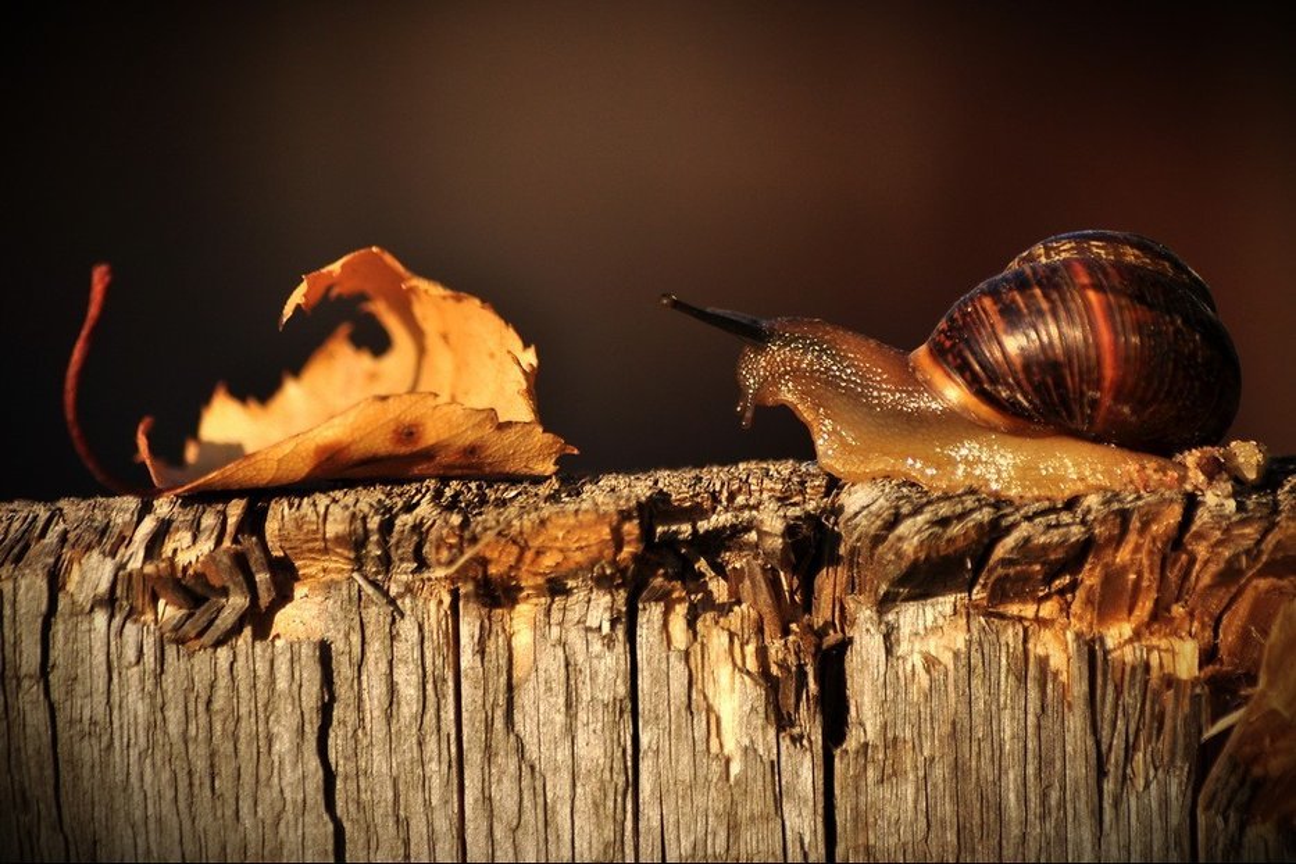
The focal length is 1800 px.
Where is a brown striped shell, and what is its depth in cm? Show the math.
Pixel: (1092, 347)
Edges: (934, 334), (1236, 361)
Size in pixels = √((1236 − 934)² + (361 − 334)²) = 303 px
True size ≈ 2.2 cm
Distance from the camera = focal length × true size / size in pixels = 1800 × 2.2 / 303 = 13.1 cm
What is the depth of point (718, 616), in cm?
11.2
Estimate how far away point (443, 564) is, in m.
0.111
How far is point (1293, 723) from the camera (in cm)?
11.1
